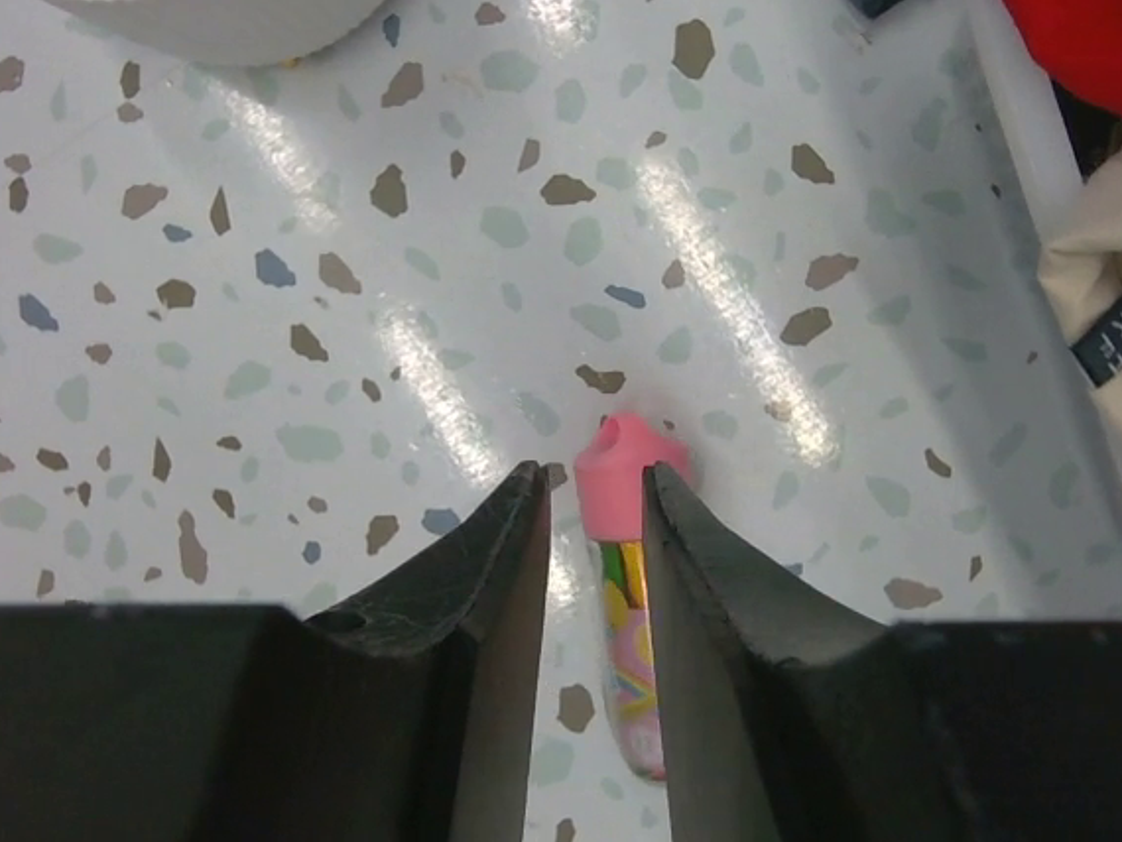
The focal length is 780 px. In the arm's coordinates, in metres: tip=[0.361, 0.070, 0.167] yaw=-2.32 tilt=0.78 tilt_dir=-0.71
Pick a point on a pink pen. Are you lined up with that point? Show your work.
Pink pen: pixel (626, 443)
Going straight down, the gripper lands at: (613, 393)
Offset right in the image ≈ 0.005 m
Offset up in the image ≈ -0.013 m
Image right, in the arm's axes = (cos(yaw), sin(yaw)) = (cos(-2.32), sin(-2.32)) = (-0.681, -0.732)
Image up, in the arm's axes = (-sin(yaw), cos(yaw)) = (0.732, -0.681)
Move = offset right × image right + offset up × image up = 0.005 × (-0.681, -0.732) + (-0.013) × (0.732, -0.681) = (-0.013, 0.005) m
Goal = tip + move = (0.361, 0.070) + (-0.013, 0.005) = (0.348, 0.075) m
Distance to move = √((-0.013)² + 0.005²) = 0.014 m
Lined up (within 0.02 m)? 0.014 < 0.02, so yes
